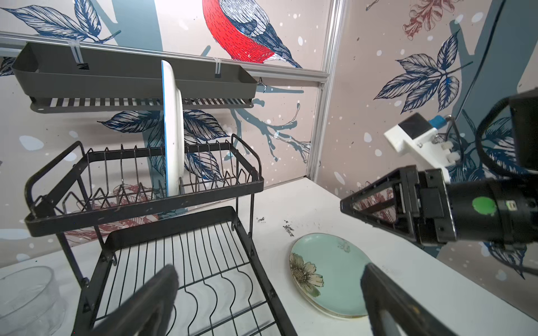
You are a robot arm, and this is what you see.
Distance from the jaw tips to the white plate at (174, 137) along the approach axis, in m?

The white plate at (174, 137): 0.153 m.

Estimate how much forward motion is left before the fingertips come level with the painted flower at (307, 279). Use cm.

19.8 cm forward.

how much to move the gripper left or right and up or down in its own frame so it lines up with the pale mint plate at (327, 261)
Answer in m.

You'd move 0.149 m to the right and 0.315 m down.

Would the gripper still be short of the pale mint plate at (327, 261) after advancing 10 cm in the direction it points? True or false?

True

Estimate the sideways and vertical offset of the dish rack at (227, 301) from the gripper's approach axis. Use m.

The sideways and vertical offset from the gripper's axis to the dish rack at (227, 301) is 0.076 m to the left and 0.296 m down.

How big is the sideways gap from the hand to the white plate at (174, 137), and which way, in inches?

Approximately 4.2 in to the left.

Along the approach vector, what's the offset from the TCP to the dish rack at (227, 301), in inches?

6.0 in ahead.

